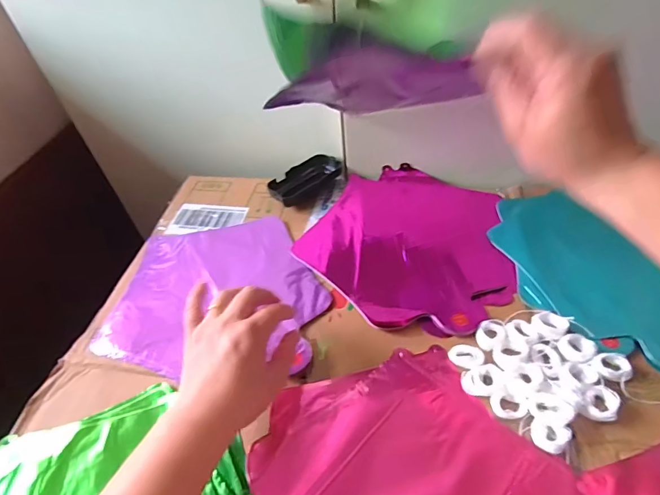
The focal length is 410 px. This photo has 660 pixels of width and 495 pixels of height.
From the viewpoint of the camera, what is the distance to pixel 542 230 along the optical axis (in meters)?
0.487

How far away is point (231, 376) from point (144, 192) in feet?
2.011

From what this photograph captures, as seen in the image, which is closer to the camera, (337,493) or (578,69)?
(578,69)

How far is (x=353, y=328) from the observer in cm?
42.7

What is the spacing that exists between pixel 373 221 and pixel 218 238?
0.202 m

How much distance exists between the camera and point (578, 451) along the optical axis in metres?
0.335

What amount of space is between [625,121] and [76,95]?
75.8cm

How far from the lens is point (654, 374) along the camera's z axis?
14.50 inches

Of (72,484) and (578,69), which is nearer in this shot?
(578,69)

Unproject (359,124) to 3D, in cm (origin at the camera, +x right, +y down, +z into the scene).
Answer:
(4.0, -16.5, 55.7)

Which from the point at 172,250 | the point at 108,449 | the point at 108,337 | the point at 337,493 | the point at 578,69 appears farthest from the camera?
the point at 172,250

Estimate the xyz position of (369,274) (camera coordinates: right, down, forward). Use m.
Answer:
(0.045, 0.031, 0.469)

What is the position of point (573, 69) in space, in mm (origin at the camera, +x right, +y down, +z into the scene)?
(135, -99, 229)

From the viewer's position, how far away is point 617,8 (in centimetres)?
56.2

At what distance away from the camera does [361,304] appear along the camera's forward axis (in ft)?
1.443

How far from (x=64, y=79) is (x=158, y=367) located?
532 mm

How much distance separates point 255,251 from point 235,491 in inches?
10.32

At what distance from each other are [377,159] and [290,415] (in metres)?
0.362

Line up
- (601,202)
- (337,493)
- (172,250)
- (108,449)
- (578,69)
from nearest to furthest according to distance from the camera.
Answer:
(578,69)
(601,202)
(337,493)
(108,449)
(172,250)

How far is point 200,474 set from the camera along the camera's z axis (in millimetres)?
277

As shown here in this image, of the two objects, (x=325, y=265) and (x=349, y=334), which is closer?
(x=349, y=334)

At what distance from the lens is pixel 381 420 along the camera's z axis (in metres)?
0.352

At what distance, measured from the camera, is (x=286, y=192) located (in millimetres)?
583
